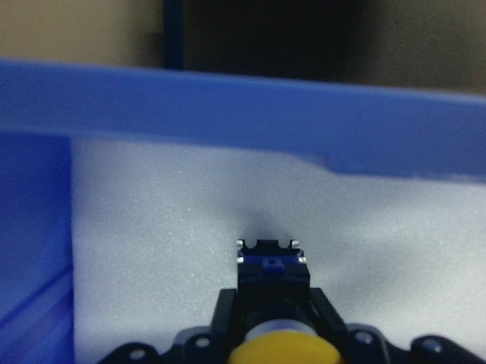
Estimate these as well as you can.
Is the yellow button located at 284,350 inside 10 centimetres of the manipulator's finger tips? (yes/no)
Yes
